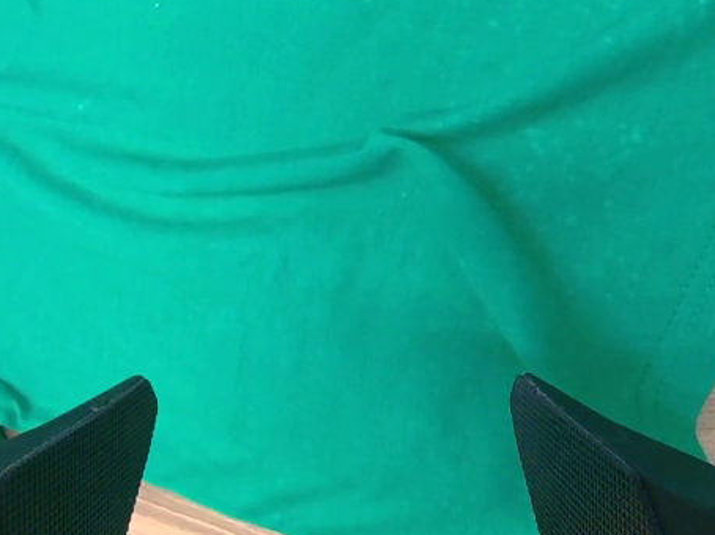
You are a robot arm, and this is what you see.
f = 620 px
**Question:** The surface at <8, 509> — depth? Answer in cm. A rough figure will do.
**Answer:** 8 cm.

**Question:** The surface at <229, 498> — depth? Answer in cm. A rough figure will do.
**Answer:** 29 cm.

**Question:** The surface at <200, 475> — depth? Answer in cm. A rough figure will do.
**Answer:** 30 cm.

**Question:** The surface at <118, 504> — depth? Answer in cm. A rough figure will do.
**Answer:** 12 cm.

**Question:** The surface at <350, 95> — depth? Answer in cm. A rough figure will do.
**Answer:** 24 cm.

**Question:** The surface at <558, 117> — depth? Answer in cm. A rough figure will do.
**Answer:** 21 cm.

